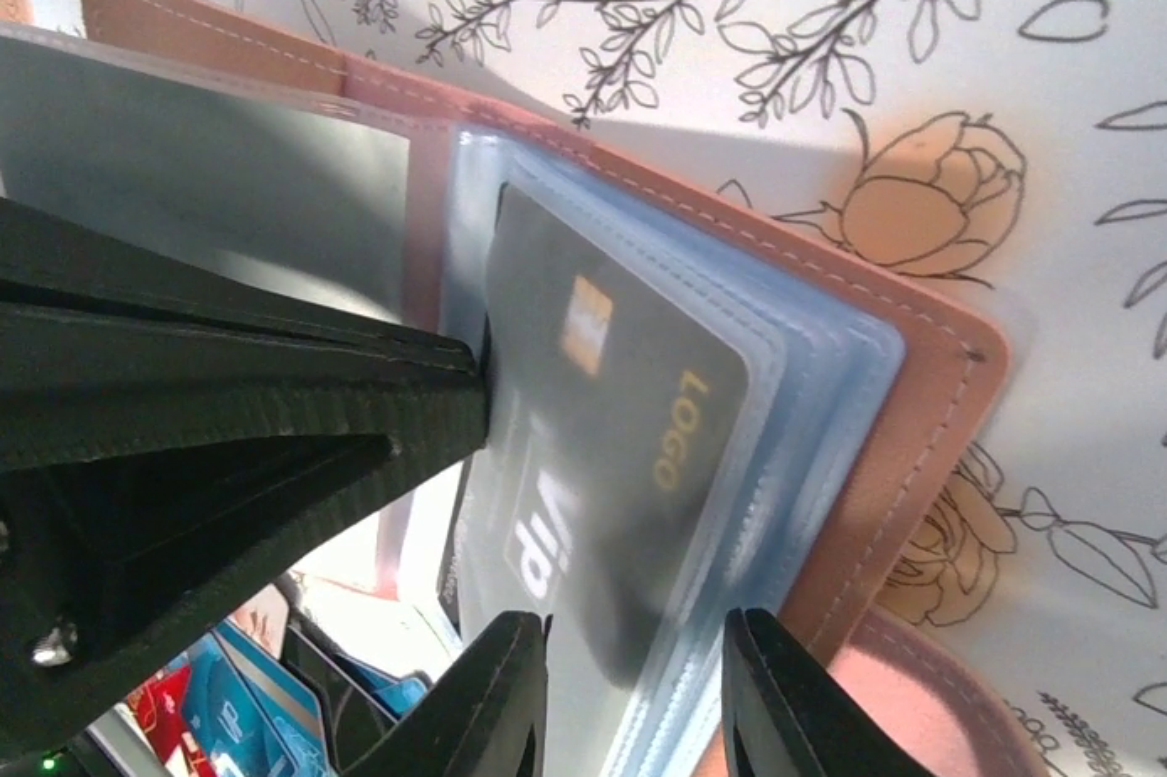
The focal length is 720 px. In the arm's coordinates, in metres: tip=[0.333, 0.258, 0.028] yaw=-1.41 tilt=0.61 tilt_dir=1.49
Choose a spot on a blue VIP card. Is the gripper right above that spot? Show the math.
Blue VIP card: pixel (286, 700)
Spot straight below the gripper: (658, 634)
Gap right in the picture ≈ -0.138 m
Gap up in the picture ≈ -0.086 m
Picture right, in the arm's axes = (cos(yaw), sin(yaw)) = (cos(-1.41), sin(-1.41)) = (0.160, -0.987)
Picture up, in the arm's axes = (-sin(yaw), cos(yaw)) = (0.987, 0.160)
Move = gap right × picture right + gap up × picture up = -0.138 × (0.160, -0.987) + (-0.086) × (0.987, 0.160) = (-0.107, 0.122) m
Target = tip + move = (0.333, 0.258) + (-0.107, 0.122) = (0.226, 0.380) m
Length of the move = √((-0.107)² + 0.122²) = 0.162 m
Lined up (within 0.02 m)? 0.162 ≥ 0.02, so no
